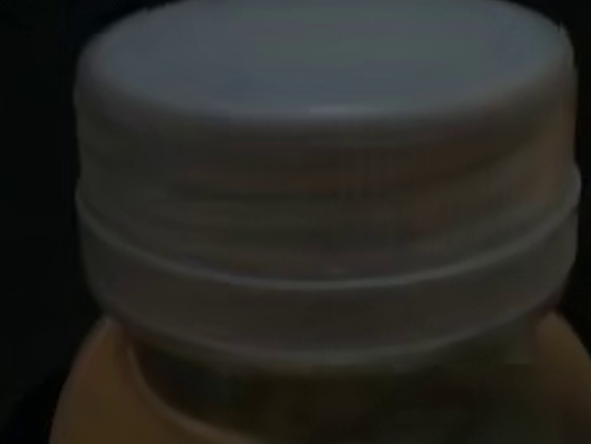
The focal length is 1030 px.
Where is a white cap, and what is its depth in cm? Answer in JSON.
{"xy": [329, 181], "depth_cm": 6.0}
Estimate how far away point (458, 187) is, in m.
0.062
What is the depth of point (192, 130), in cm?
6.1
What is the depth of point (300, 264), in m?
0.060
